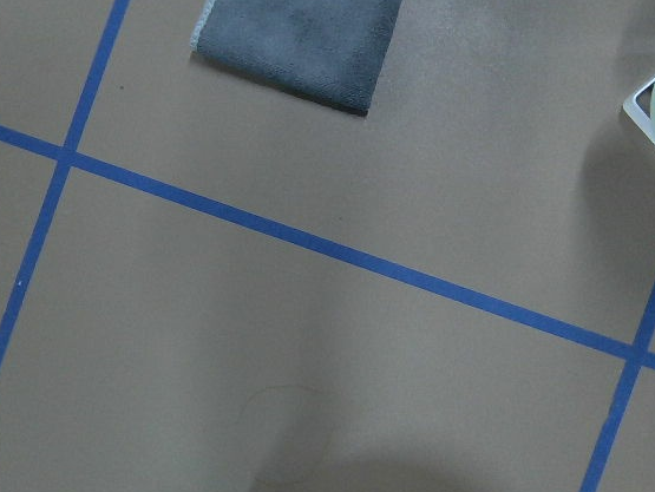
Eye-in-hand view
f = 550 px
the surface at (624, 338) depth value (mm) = 352
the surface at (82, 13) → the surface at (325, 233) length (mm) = 224
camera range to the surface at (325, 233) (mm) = 361
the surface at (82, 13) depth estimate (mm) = 368
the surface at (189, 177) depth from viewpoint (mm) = 365
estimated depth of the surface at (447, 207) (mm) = 357
